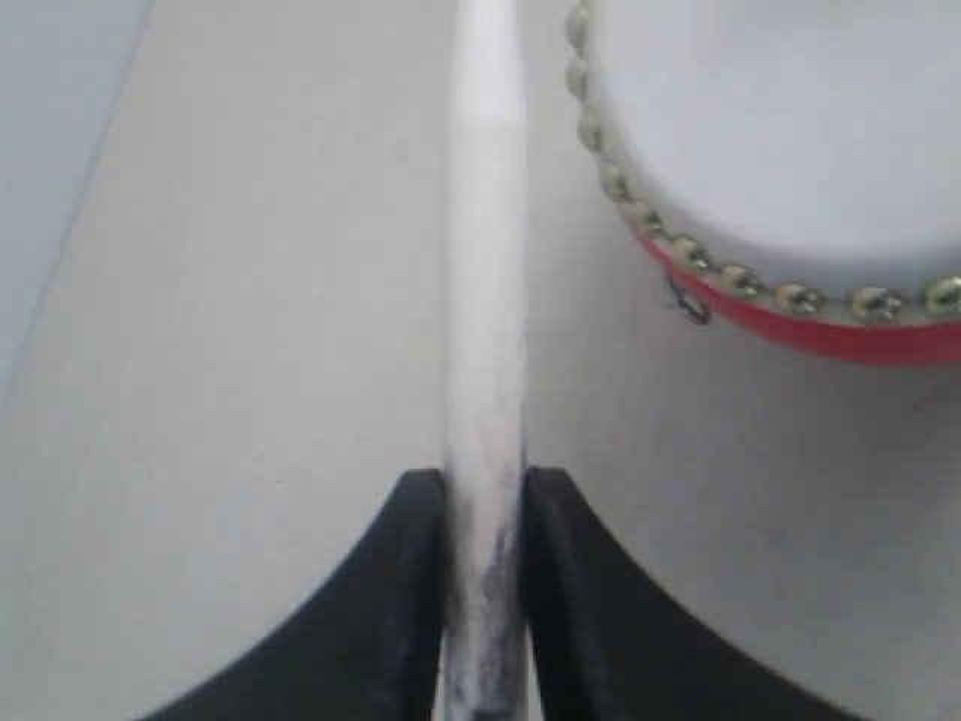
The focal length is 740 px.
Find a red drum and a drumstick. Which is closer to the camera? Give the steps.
Red drum: pixel (775, 141), depth ~ 13.5 cm
Drumstick: pixel (485, 676), depth ~ 10.4 cm
Comparison: 10.4 < 13.5
Answer: drumstick
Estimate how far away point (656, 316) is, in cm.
26.2
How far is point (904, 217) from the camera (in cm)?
12.5
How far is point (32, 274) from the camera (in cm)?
49.5
